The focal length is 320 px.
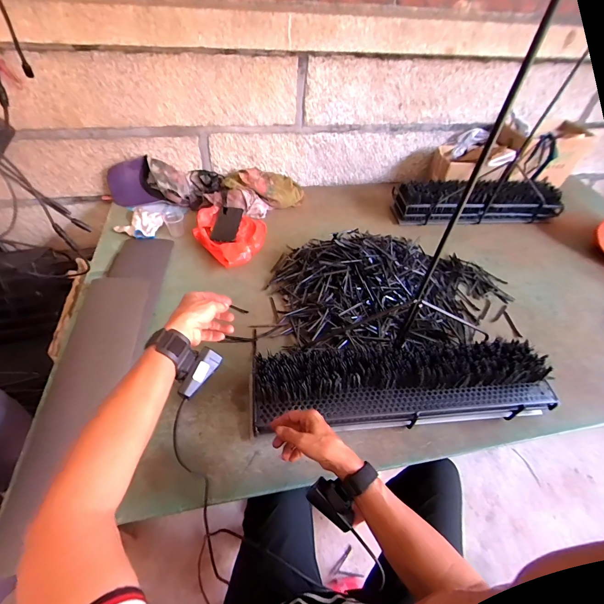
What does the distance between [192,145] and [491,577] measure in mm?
1646

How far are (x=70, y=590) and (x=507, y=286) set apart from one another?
3.613ft

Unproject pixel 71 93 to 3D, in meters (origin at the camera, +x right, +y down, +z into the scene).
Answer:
(-0.675, -0.612, 0.952)

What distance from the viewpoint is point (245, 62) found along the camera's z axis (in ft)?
3.135

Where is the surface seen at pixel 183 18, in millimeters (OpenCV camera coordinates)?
(-303, -724, 827)

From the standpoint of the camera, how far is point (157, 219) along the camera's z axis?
40.70 inches

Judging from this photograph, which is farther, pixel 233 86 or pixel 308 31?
pixel 233 86

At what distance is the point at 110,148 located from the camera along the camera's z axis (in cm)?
108.3

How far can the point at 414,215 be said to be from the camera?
109.0 centimetres

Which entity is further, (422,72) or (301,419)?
(422,72)

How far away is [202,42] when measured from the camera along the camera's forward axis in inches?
34.35

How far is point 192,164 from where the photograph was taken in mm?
1142

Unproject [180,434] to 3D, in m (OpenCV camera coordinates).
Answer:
(-0.232, 0.253, 0.619)

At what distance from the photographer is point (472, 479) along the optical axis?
1.125m

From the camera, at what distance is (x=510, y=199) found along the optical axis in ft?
3.514

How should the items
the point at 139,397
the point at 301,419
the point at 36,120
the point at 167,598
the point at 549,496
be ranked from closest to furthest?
the point at 139,397 → the point at 301,419 → the point at 167,598 → the point at 36,120 → the point at 549,496

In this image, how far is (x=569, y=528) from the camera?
3.459ft

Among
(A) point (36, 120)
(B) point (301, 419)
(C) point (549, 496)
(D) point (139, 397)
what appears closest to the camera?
(D) point (139, 397)

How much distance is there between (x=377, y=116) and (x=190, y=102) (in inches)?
24.25

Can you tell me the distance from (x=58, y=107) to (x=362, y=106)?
94.7cm

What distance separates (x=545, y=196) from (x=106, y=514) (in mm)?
1318

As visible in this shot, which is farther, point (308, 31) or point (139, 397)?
point (308, 31)

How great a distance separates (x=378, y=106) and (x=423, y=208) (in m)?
0.376
